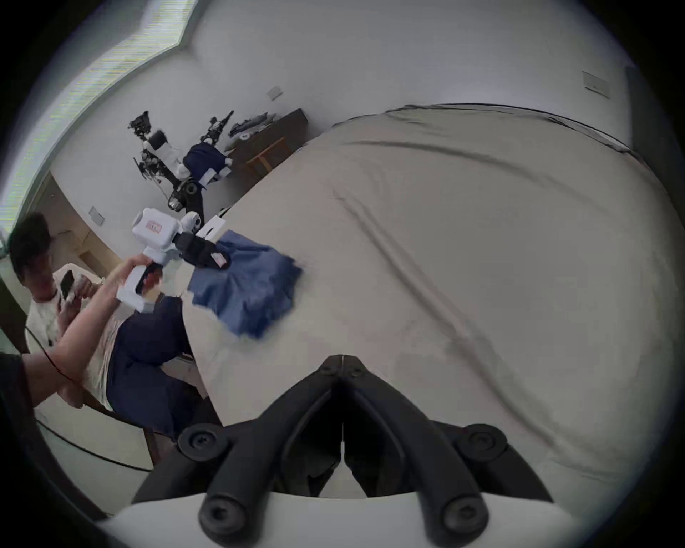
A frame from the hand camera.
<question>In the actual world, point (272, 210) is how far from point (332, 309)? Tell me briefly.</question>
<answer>Measured in 3D, the distance from point (272, 210) to point (332, 309) is 46.5 cm.</answer>
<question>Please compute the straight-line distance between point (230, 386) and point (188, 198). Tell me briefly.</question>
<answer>The Euclidean distance from point (230, 386) to point (188, 198) measures 151.7 cm.</answer>
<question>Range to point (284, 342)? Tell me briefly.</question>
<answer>The distance between the lens and point (284, 342) is 28.2 cm.</answer>
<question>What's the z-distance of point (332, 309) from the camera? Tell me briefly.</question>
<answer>In camera coordinates, point (332, 309) has a depth of 28.3 cm.</answer>
